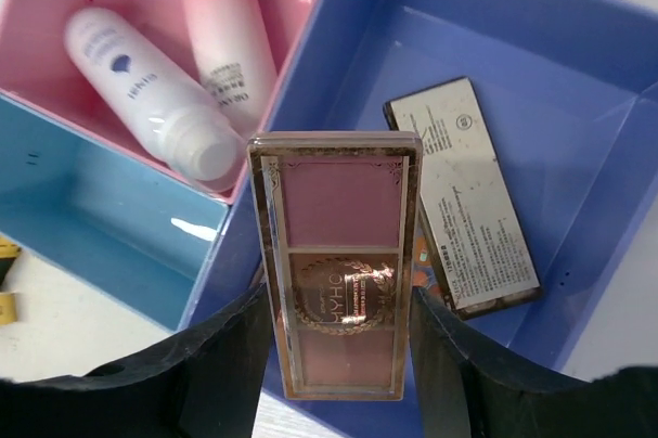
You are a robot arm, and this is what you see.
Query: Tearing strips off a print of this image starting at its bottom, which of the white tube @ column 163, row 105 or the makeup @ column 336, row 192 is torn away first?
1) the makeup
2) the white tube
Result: 1) the makeup
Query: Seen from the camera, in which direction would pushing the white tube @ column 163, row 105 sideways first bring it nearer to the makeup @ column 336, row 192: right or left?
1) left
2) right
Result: 2) right
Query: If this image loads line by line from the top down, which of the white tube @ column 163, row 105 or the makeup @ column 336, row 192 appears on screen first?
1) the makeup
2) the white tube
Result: 2) the white tube
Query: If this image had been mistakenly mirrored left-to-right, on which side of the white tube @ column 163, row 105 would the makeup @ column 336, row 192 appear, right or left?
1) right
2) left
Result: 2) left
